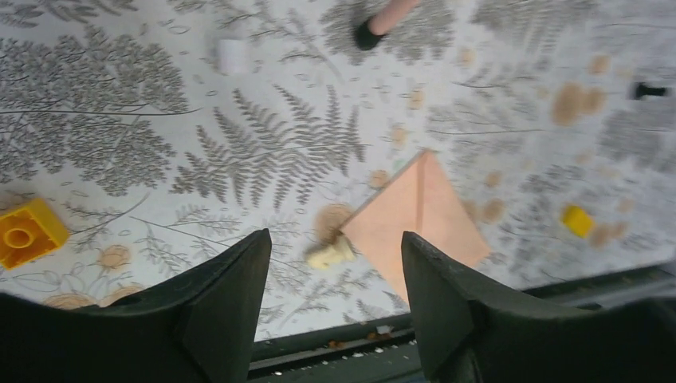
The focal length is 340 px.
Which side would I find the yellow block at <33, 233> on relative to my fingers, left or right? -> I'm going with left.
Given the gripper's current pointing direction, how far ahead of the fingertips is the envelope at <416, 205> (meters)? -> I'd say 0.126 meters.
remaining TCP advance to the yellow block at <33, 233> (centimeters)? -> Still 3.6 centimeters.
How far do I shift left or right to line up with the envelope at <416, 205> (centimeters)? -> About 7.7 centimeters to the right, I think.
